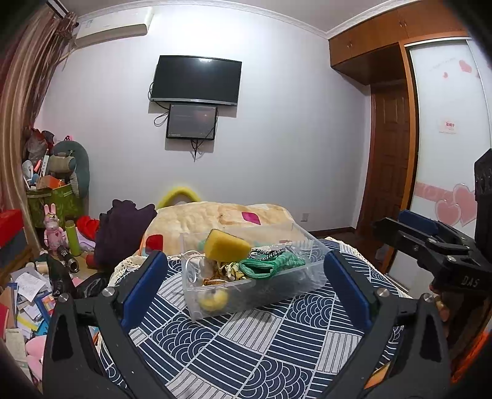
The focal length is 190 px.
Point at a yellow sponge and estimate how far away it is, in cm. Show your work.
Position in the image: (223, 247)
Edge pixels: (205, 240), (247, 257)
Size in the image = sqrt((247 - 205)^2 + (257 - 240)^2) = 45 px
True size ≈ 6.6 cm
Depth = focal length * true size / size in the image = 190 * 6.6 / 45 = 27.9 cm
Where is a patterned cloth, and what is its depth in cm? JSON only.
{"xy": [286, 349], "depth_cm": 19.1}
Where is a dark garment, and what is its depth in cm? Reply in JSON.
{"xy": [123, 226], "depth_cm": 64.7}
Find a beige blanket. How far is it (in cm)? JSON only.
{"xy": [190, 218], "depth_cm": 79.7}
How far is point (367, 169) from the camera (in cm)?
206.8
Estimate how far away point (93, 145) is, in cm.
120.5
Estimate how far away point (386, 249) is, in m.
1.448
